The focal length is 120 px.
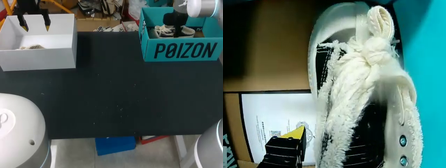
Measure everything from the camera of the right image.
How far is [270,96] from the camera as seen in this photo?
0.13 m

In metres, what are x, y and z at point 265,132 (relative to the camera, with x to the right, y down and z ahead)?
(-0.090, 0.066, 0.127)

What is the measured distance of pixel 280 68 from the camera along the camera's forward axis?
130 mm

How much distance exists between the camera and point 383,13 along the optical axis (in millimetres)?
73

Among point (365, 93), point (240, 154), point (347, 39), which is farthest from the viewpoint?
point (240, 154)

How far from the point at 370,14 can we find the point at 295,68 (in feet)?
0.33

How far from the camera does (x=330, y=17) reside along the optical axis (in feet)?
0.30

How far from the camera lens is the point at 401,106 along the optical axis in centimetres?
7.5

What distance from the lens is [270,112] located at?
0.13 meters

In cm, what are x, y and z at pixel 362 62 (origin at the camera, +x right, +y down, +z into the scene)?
(1.8, -1.4, 7.3)

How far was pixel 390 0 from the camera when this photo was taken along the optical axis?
0.446ft

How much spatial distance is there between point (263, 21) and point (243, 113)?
130 millimetres

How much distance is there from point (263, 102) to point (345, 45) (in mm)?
118

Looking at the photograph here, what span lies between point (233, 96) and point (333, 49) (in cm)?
14.4

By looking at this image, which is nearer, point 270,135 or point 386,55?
point 386,55

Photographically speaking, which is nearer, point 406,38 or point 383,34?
point 383,34

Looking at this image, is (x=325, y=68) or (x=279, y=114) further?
(x=279, y=114)

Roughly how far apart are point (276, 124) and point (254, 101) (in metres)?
0.04

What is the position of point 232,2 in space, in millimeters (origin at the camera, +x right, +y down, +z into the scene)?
(-144, -124, 90)

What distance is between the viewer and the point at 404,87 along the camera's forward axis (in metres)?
0.07

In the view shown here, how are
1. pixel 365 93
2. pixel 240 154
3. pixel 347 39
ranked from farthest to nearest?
pixel 240 154 > pixel 347 39 > pixel 365 93

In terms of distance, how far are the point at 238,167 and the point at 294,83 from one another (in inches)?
7.19

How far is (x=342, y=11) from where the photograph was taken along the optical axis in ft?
0.30
